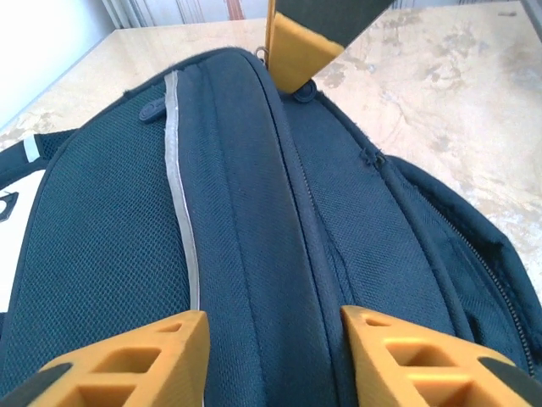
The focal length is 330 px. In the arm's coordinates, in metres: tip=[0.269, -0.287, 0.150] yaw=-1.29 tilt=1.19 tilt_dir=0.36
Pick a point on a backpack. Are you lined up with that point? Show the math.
Backpack: at (254, 237)
Going straight down, the gripper lands at: (278, 333)
Gap right in the picture ≈ -0.006 m
Gap up in the picture ≈ 0.030 m
Picture right, in the arm's axes = (cos(yaw), sin(yaw)) = (cos(-1.29), sin(-1.29)) = (0.277, -0.961)
Picture up, in the arm's axes = (-sin(yaw), cos(yaw)) = (0.961, 0.277)
Move = gap right × picture right + gap up × picture up = -0.006 × (0.277, -0.961) + 0.030 × (0.961, 0.277) = (0.027, 0.014) m
Target = tip + move = (0.269, -0.287) + (0.027, 0.014) = (0.296, -0.273) m
Length of the move = √(0.027² + 0.014²) = 0.030 m
Lined up (within 0.02 m)? 0.030 ≥ 0.02, so no
